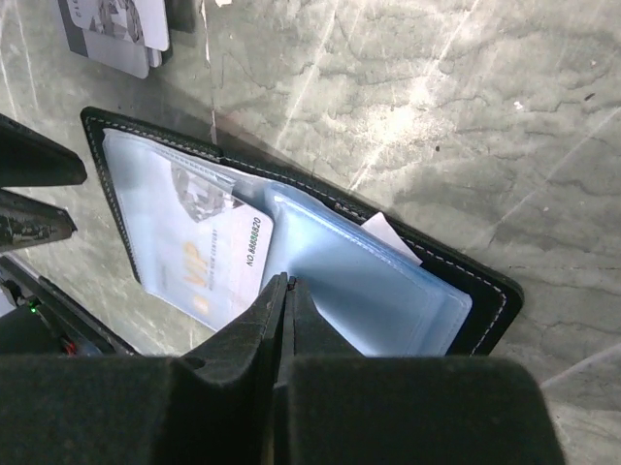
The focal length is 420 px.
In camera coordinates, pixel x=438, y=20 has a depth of 9.1 centimetres.
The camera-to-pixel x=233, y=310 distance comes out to 18.5 centimetres.
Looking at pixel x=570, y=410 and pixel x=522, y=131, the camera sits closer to pixel x=522, y=131.
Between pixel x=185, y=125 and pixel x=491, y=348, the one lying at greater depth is pixel x=185, y=125.
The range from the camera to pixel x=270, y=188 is 13.9 centimetres.
